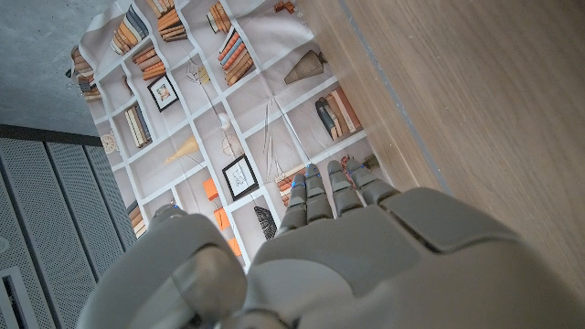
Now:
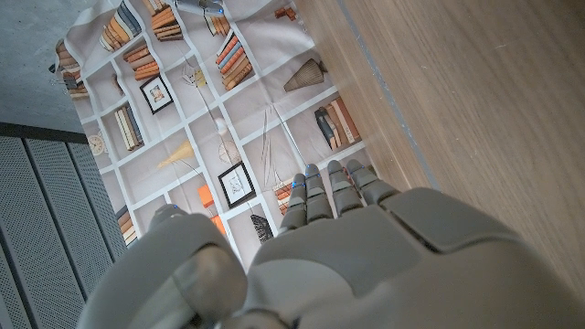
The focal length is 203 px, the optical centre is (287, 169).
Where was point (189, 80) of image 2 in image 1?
[193, 78]
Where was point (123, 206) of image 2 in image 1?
[134, 200]
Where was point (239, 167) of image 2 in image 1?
[242, 160]
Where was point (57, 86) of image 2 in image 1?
[73, 90]
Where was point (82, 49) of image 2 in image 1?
[95, 54]
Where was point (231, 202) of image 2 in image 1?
[235, 194]
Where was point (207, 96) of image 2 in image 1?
[211, 92]
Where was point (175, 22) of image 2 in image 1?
[179, 23]
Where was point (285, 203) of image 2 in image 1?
[288, 194]
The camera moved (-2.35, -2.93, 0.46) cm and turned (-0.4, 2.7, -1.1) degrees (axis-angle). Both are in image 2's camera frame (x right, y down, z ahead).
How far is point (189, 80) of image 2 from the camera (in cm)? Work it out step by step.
Same point in image 1: (193, 78)
Lens distortion: small, but non-square pixels can throw off triangulation
Depth by eye ≈ 68.5 cm
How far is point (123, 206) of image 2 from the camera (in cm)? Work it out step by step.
Same point in image 1: (134, 200)
Lens distortion: small
Corrected for the turn = (134, 200) rotated by (0.4, -2.7, 1.1) degrees = (118, 197)
Disparity in y = 197 − 206 = -9 px, too small to triangulate
Depth by eye ≈ 71.3 cm
